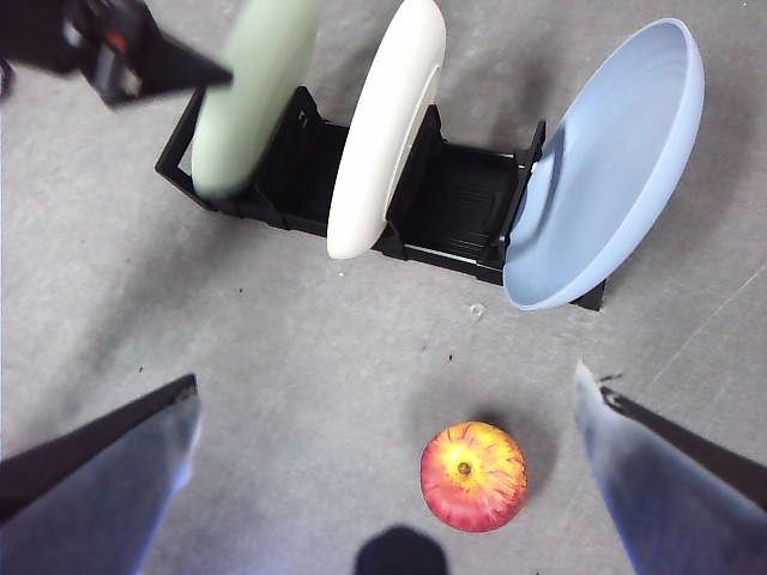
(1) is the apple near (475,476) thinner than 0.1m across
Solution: Yep.
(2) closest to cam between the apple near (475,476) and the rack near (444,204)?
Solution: The apple.
